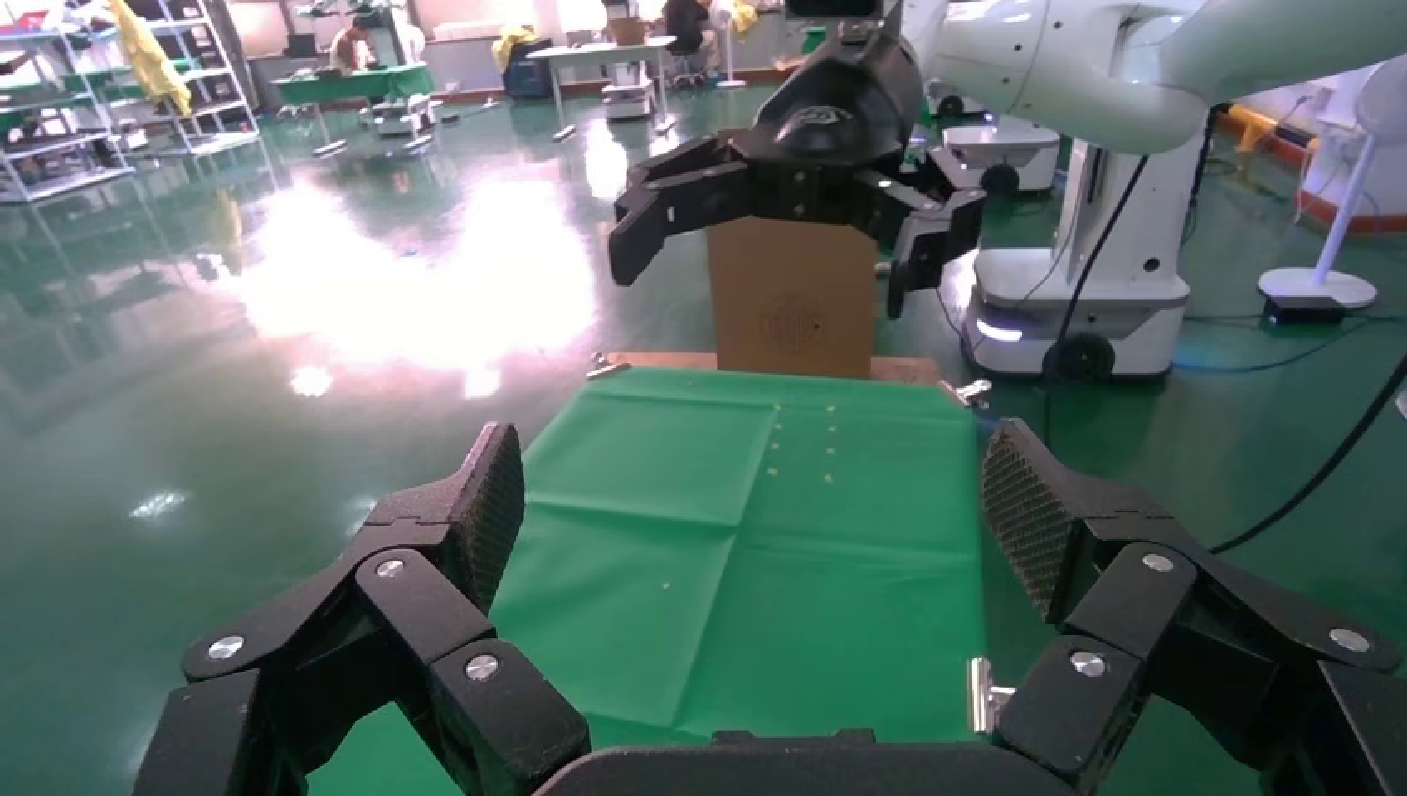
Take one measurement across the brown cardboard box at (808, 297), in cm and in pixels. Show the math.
Real span ≈ 42.2 cm
Opposite edges: (712, 292), (870, 301)
Apparent span = √((870 − 712)² + (301 − 292)²) = 158 px
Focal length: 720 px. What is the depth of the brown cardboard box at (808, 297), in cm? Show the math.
Distance from the camera = focal length × real span ÷ apparent span = 720 × 42.2 ÷ 158 = 192.3 cm
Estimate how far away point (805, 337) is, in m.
2.002
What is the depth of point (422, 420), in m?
2.629
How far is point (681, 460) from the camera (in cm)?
99.9
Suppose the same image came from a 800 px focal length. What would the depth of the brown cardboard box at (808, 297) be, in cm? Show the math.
Distance from the camera = focal length × real span ÷ apparent span = 800 × 42.2 ÷ 158 = 213.7 cm
